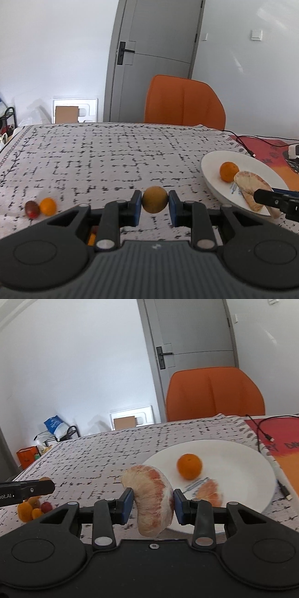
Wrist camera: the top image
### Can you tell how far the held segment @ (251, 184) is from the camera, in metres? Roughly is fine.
approximately 0.20 metres

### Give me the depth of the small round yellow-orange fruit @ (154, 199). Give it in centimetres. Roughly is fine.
approximately 13 centimetres

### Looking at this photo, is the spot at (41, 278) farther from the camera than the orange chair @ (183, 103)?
no

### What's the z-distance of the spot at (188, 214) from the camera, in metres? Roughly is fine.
approximately 0.10 metres

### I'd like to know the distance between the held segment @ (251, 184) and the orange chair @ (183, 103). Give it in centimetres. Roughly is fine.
approximately 72 centimetres

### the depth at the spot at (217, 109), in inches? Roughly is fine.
approximately 34 inches

